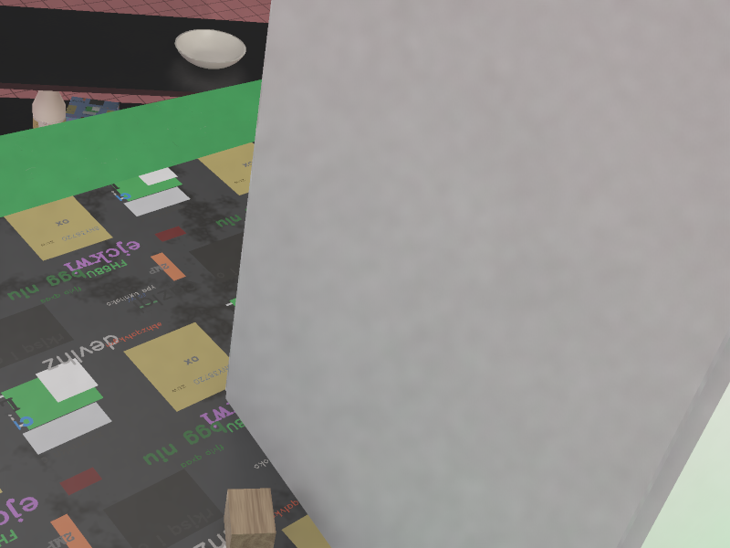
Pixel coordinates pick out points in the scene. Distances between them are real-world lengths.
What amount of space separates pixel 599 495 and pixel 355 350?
0.548ft

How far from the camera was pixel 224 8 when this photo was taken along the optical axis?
2.831 m

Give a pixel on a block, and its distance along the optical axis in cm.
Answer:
(249, 519), 58.8 cm

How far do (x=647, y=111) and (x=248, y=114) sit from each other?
67.1cm

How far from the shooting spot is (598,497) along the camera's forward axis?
40.7 centimetres

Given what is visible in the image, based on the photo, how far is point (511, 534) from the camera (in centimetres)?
46.1

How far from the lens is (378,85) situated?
461 millimetres

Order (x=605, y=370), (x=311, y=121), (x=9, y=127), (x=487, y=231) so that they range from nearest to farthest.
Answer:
(x=605, y=370)
(x=487, y=231)
(x=311, y=121)
(x=9, y=127)

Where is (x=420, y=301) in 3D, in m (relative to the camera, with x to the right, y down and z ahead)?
(0.025, 0.013, 0.475)

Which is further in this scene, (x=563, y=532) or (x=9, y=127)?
(x=9, y=127)

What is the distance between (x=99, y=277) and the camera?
2.505 ft

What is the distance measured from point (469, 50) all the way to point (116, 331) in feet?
1.318

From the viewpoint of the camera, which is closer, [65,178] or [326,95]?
[326,95]

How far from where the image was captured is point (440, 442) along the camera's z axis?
1.608 ft

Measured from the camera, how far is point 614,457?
0.393 metres

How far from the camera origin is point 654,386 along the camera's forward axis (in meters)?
0.367

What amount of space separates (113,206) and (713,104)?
595 millimetres

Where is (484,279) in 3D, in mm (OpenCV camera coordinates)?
(49, 2, 432)
